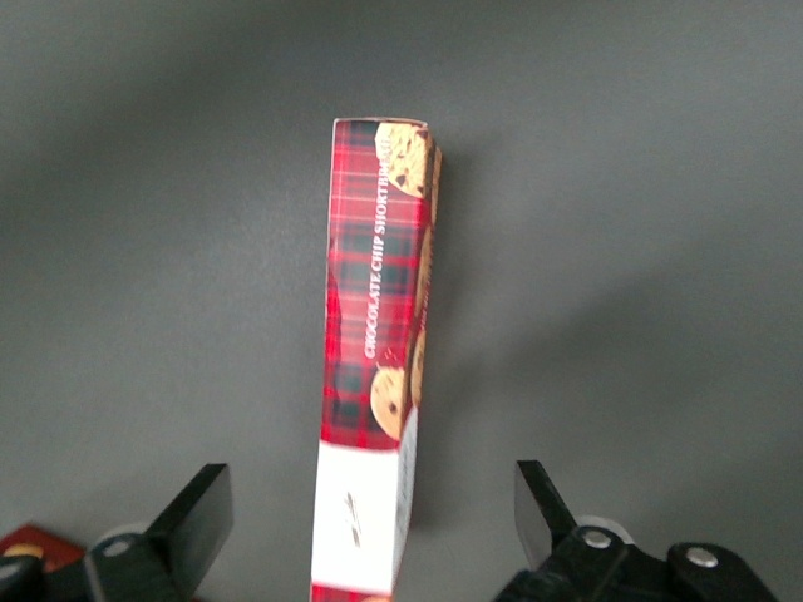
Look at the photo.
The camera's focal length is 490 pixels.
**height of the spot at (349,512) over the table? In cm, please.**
8.7

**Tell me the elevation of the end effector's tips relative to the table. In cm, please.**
14.2

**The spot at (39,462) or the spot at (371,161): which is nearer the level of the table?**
spot at (39,462)

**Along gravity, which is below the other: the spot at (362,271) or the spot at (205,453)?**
spot at (205,453)

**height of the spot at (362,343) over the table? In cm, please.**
8.7

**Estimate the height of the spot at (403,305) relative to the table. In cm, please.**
8.5

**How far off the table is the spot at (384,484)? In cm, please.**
8.7

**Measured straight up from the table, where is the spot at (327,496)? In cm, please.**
8.8

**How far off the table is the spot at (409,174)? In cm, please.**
8.4

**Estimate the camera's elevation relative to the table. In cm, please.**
29.5

